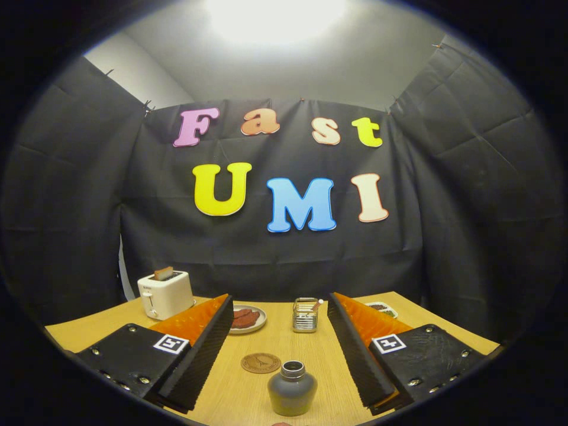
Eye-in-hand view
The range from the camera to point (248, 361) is 28.2cm.
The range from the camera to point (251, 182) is 92.0cm.
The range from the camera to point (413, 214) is 82.3cm.
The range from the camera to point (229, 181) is 91.8cm.
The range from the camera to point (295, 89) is 160.4cm.
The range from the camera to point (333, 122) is 98.5cm.
